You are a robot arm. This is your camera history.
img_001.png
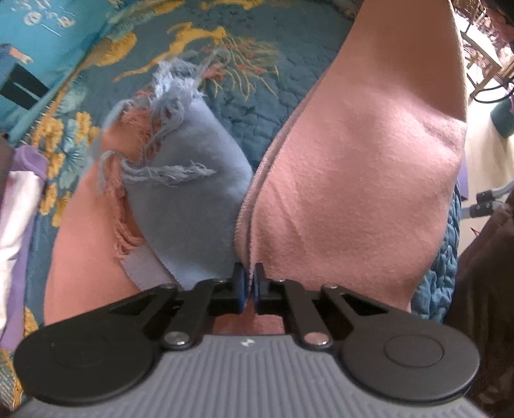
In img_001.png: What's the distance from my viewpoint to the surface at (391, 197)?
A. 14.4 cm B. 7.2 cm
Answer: A. 14.4 cm
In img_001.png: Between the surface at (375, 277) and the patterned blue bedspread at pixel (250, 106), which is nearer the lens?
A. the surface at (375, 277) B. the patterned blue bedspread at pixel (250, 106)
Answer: A. the surface at (375, 277)
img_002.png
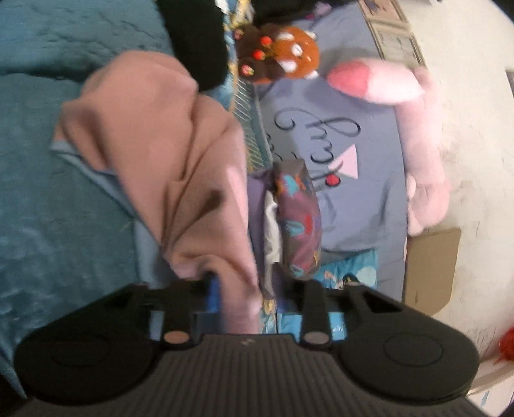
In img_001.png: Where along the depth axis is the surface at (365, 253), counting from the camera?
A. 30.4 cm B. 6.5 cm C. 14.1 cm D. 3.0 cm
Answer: C. 14.1 cm
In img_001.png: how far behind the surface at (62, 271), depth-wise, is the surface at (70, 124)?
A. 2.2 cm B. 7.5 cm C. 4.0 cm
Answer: B. 7.5 cm
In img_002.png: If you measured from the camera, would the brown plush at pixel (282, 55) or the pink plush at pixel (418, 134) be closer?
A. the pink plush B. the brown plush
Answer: B. the brown plush
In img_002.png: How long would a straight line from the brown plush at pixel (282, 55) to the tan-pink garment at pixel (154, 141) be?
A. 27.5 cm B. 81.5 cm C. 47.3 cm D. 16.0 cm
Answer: C. 47.3 cm
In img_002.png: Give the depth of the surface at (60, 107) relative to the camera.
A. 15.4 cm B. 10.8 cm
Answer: A. 15.4 cm
